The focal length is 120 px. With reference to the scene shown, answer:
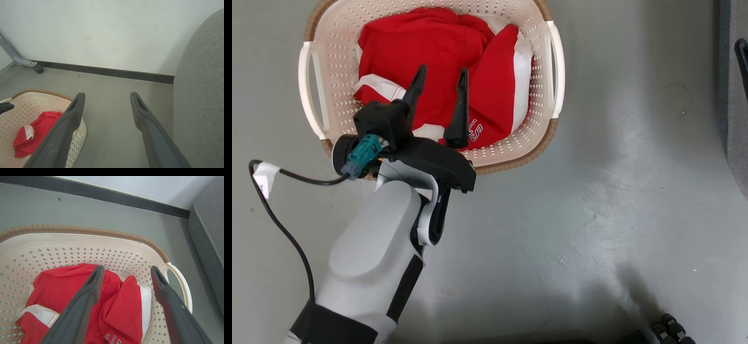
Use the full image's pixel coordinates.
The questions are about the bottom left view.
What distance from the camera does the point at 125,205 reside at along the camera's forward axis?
1.526ft

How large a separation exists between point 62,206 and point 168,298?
0.415 m

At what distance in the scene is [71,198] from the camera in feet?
1.338

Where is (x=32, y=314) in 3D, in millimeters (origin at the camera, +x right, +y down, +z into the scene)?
(-134, 92, 206)

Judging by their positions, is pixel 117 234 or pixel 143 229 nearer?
pixel 117 234

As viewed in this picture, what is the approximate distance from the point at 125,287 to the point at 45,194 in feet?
1.236

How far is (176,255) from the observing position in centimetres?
42.8

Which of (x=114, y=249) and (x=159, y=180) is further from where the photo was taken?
(x=159, y=180)

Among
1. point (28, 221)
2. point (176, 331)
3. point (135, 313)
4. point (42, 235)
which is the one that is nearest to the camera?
point (176, 331)

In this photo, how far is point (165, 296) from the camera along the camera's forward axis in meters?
0.075

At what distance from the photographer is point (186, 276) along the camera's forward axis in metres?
0.398

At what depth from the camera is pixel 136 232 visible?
1.382 ft

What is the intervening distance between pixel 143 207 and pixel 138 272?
326 millimetres

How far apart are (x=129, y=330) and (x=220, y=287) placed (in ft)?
1.056

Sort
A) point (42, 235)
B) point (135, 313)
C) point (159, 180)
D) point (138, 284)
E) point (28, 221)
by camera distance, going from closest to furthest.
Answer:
point (42, 235) < point (135, 313) < point (138, 284) < point (28, 221) < point (159, 180)

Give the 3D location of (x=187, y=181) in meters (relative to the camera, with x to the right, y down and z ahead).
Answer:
(0.270, -0.282, 0.387)

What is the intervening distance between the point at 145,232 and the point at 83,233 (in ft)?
0.982

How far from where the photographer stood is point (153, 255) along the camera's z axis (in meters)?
0.233

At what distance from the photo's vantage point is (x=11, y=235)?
0.168 metres

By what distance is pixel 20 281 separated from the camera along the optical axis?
227 mm

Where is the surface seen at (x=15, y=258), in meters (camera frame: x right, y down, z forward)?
(-0.149, -0.002, 0.196)

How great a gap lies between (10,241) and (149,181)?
0.422 meters
